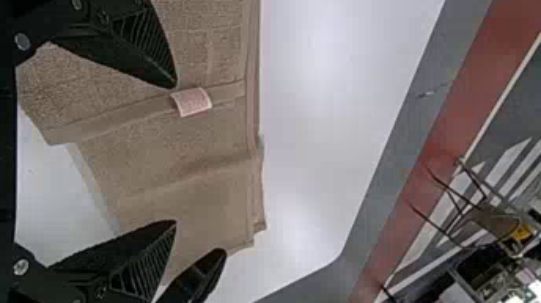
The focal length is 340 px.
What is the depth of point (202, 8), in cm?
26.5
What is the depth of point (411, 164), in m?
2.83
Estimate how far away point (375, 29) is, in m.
0.39
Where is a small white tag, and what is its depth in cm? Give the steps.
Pixel: (192, 99)
Edge pixels: (177, 106), (206, 96)
Size in the image = sqrt((206 - 177)^2 + (106 - 96)^2) = 31 px
True size: about 2.7 cm
Distance from the camera = focal length * true size / size in the image = 340 * 2.7 / 31 = 29.6 cm
